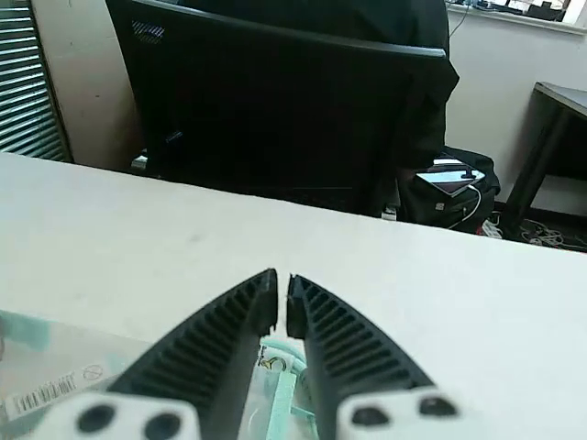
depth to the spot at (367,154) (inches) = 27
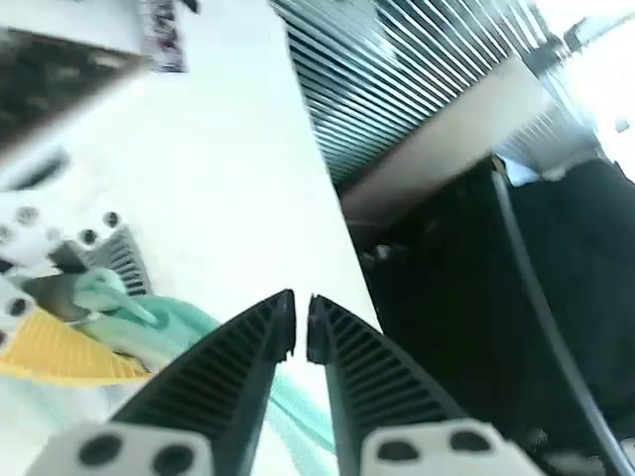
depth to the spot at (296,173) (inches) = 23
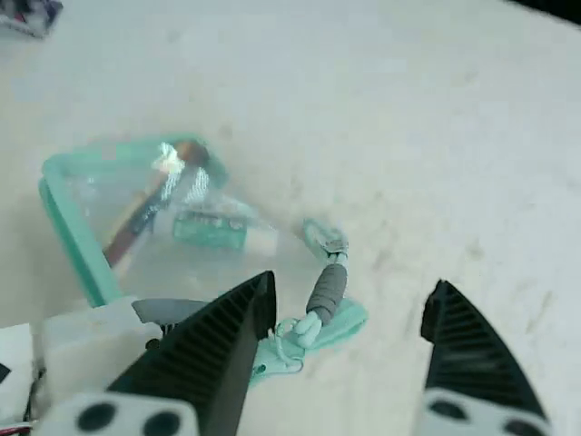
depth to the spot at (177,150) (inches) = 13
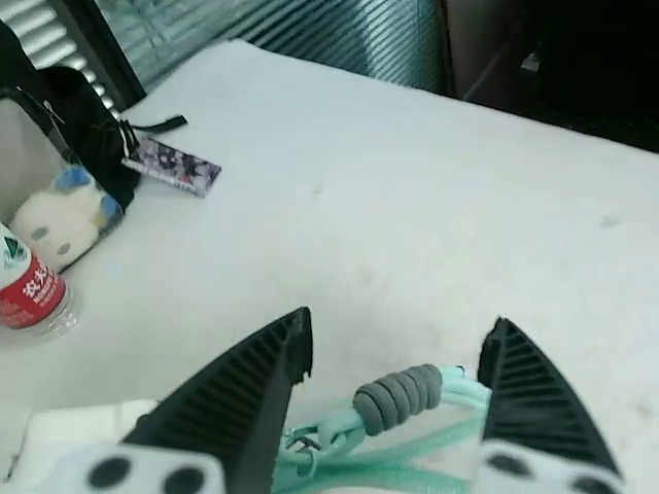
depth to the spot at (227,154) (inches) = 22
